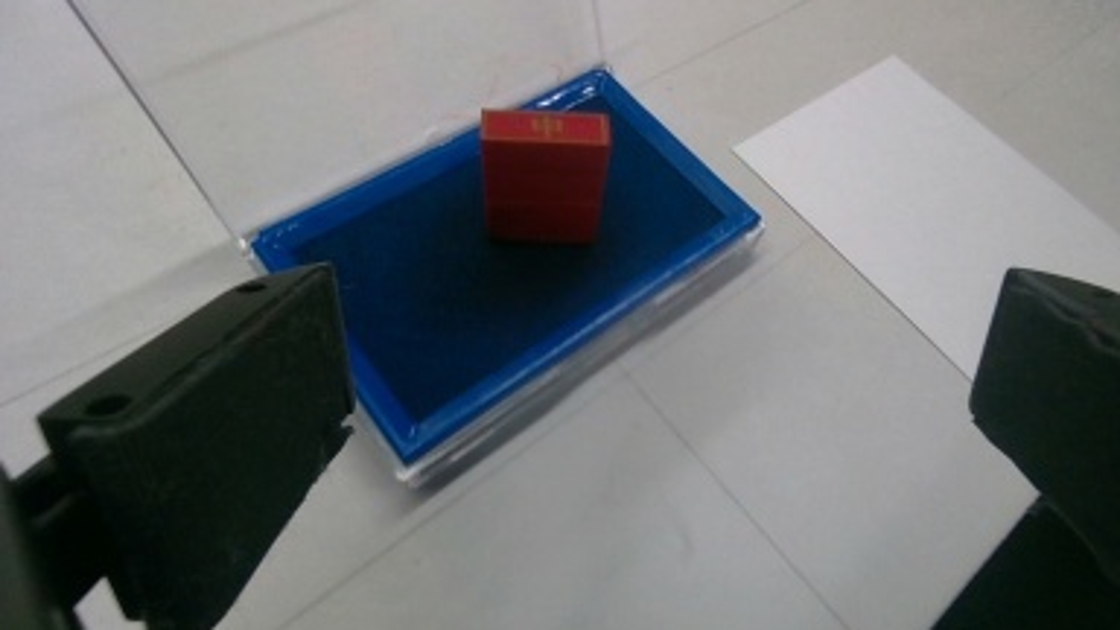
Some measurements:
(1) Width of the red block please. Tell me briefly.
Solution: Just about 3.4 centimeters.
